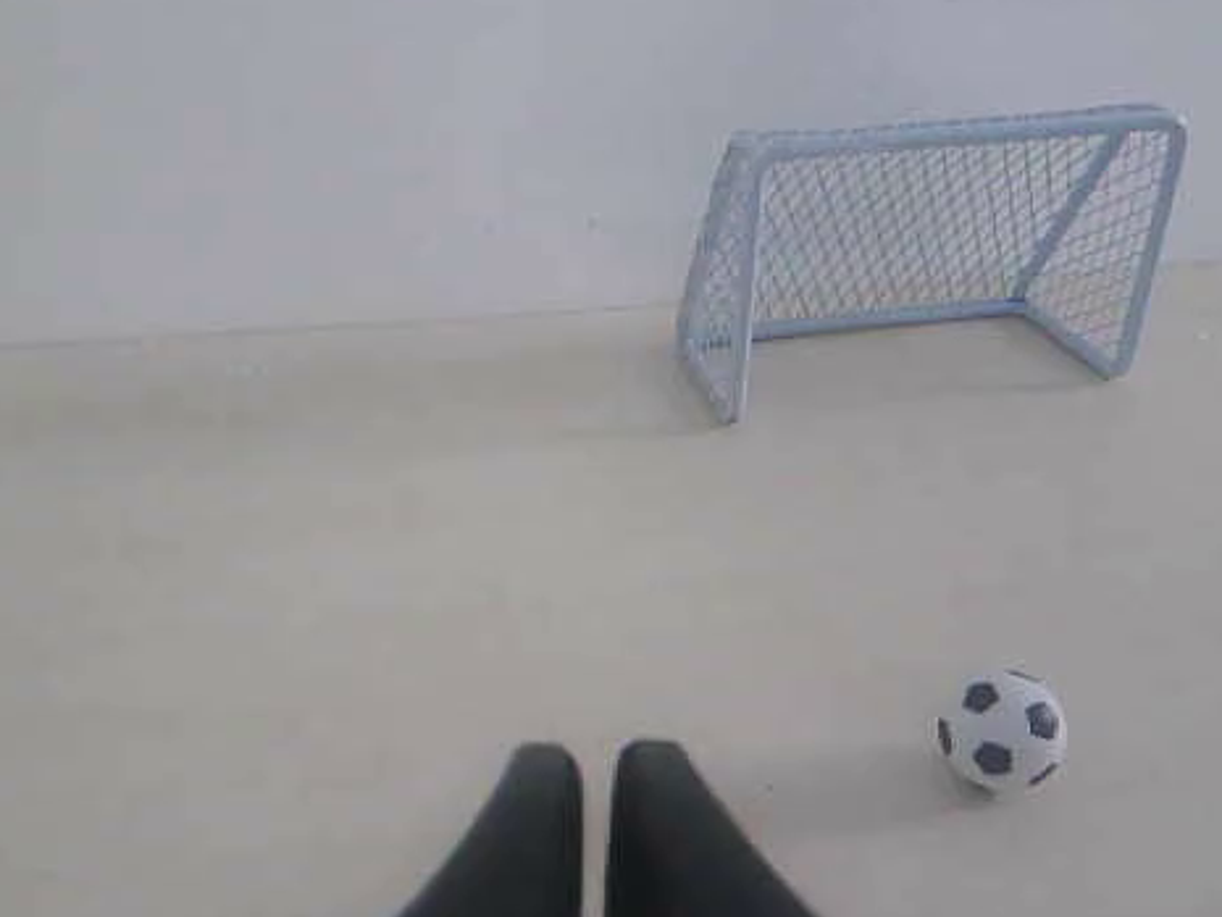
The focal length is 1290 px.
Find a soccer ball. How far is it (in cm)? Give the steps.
Location: (1005, 731)
Opposite edges: (963, 775), (1051, 688)
Size in pixels = sqrt((1051 - 963)**2 + (775 - 688)**2) = 124 px
Physical size ~ 3.5 cm
Depth = focal length * physical size / size in pixels = 1290 * 3.5 / 124 = 36.4 cm
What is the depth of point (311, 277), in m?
0.656
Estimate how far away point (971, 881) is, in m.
0.356
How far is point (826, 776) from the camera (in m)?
0.390
